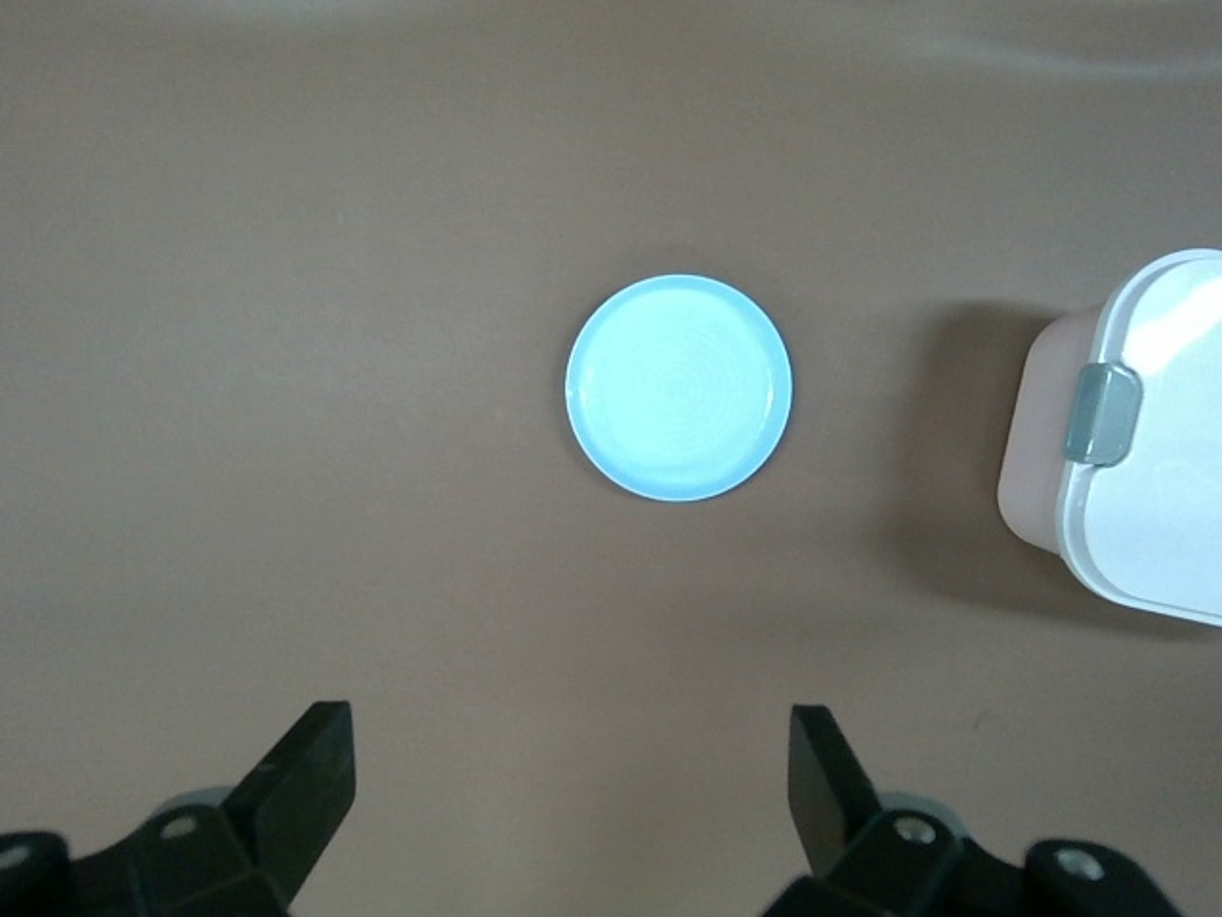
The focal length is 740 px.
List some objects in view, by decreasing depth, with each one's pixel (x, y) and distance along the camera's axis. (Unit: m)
light blue plate: [678, 386]; 0.621 m
white plastic container: [1112, 467]; 0.476 m

